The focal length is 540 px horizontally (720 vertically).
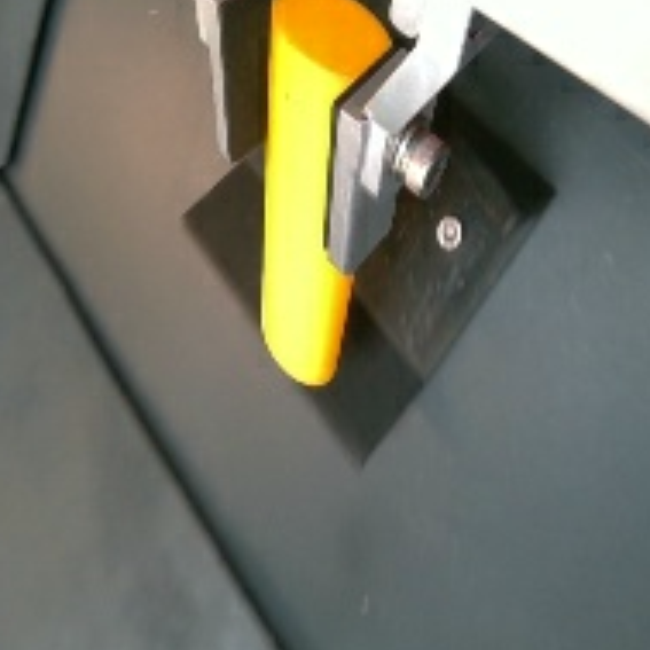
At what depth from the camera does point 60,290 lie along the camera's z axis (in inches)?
13.87

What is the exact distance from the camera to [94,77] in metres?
0.315

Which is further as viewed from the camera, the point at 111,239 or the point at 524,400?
the point at 111,239

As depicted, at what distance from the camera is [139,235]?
31.6 cm

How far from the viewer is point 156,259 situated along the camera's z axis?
0.312 m

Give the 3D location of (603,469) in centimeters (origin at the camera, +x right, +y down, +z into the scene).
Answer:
(10.5, 4.1, 21.5)

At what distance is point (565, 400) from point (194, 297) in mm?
191

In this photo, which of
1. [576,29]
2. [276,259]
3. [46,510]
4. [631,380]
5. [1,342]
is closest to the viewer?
[576,29]

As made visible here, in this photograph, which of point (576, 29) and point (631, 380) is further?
point (631, 380)

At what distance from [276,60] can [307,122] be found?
1.4 cm

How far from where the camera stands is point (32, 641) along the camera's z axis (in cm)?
29.4

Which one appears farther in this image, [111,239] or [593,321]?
[111,239]

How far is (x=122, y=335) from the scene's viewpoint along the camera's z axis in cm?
33.8

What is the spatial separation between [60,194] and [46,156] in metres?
0.023

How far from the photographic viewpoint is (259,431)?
0.293 m

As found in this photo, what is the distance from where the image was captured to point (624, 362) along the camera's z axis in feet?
0.674

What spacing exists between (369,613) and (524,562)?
81 millimetres

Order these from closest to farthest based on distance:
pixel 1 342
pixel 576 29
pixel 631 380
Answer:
pixel 576 29 → pixel 631 380 → pixel 1 342

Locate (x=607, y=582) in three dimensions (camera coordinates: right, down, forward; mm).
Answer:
(108, 75, 221)

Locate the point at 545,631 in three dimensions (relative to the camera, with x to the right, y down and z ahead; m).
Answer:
(0.091, 0.095, 0.236)

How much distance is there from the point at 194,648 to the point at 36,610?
93mm

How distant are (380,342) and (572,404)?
7.7 cm

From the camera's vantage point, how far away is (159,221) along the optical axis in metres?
0.306
